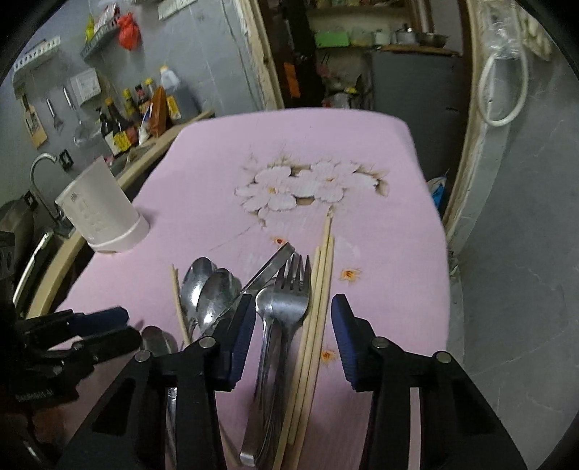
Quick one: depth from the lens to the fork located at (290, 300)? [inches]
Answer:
6.1
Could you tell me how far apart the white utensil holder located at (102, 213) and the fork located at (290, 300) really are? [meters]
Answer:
0.248
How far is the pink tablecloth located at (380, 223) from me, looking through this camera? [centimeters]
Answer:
19.5
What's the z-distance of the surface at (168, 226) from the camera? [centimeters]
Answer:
26.8
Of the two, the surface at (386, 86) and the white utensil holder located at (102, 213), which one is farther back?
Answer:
surface at (386, 86)
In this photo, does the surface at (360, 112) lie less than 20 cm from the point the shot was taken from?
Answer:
No
